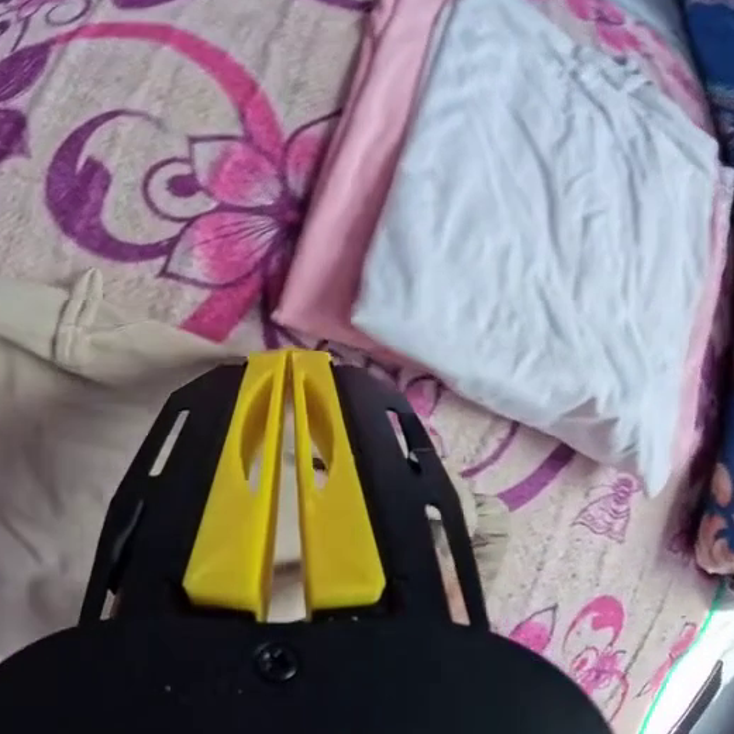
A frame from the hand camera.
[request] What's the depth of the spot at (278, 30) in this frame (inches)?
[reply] 8.0 in
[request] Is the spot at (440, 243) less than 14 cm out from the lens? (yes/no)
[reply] No
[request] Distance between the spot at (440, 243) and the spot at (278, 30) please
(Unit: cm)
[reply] 18.5 cm
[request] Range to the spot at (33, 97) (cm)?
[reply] 15.5 cm
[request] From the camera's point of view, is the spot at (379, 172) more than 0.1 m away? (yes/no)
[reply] Yes
